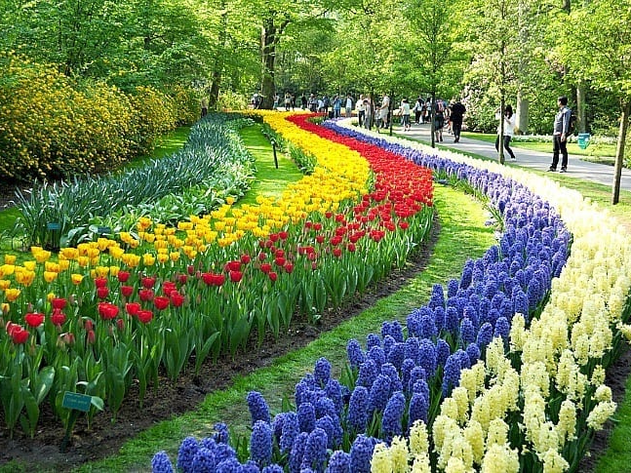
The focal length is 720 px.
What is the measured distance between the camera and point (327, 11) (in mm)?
39183

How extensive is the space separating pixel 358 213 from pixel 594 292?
321cm

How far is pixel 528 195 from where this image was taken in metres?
9.09

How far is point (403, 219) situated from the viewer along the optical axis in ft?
25.5

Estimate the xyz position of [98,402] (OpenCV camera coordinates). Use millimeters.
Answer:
(-1019, 781, 3384)

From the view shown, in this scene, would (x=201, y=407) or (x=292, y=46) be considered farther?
(x=292, y=46)

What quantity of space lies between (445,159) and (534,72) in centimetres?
457

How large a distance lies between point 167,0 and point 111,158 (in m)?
11.4

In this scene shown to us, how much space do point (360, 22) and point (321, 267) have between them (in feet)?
77.3

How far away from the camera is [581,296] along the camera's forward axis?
14.7 ft

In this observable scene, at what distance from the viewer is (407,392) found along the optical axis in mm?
3291

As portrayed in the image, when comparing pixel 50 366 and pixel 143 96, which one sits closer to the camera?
pixel 50 366

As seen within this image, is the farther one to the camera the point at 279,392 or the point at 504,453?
the point at 279,392

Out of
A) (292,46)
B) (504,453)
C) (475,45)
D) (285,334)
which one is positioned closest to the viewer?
(504,453)

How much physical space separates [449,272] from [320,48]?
52810 mm

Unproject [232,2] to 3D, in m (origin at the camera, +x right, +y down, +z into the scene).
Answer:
(-3.88, -10.97, 33.60)

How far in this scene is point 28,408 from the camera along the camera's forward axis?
342cm

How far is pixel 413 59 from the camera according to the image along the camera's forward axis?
71.8 ft

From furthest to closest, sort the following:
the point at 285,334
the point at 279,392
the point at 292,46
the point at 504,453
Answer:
the point at 292,46
the point at 285,334
the point at 279,392
the point at 504,453

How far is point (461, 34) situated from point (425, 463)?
1884 centimetres

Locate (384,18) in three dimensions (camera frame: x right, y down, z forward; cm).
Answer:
(277, -874, 2861)

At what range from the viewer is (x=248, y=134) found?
89.1 ft

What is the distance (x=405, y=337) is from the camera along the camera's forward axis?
5.06m
